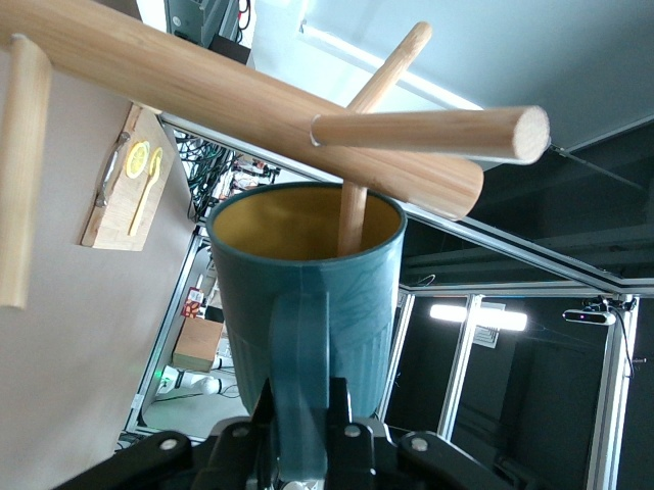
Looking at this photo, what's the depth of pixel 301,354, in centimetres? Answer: Roughly 10.7cm.
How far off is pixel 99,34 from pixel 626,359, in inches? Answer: Best guess: 47.9in.
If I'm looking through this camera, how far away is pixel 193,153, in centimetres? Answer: Looks like 117.1cm.
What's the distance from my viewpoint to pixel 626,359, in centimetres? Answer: Close to 96.8cm.
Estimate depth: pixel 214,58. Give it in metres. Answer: Its depth is about 0.128m.
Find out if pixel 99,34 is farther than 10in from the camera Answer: no
